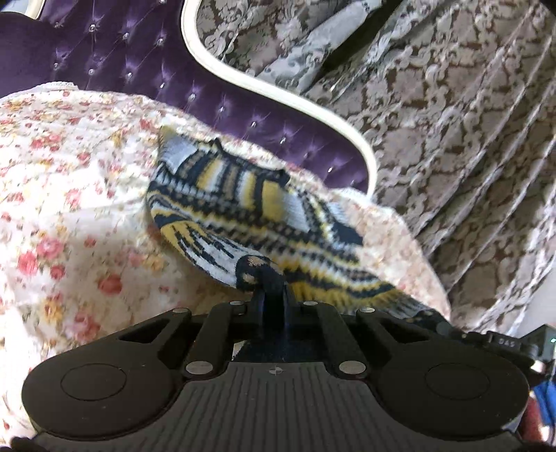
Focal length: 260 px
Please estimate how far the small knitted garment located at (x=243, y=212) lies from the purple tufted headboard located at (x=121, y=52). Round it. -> roughly 53 cm
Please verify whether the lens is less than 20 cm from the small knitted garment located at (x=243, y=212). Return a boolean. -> False
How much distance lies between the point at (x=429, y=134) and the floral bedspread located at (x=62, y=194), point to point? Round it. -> Best guess: 92 cm.
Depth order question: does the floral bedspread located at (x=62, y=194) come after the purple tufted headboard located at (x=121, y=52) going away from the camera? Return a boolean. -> False
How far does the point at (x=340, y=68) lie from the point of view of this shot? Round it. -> About 61 cm from the camera.
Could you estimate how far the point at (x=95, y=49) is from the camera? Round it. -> Depth: 38 cm.
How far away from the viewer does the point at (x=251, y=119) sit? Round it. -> Depth: 64 cm.
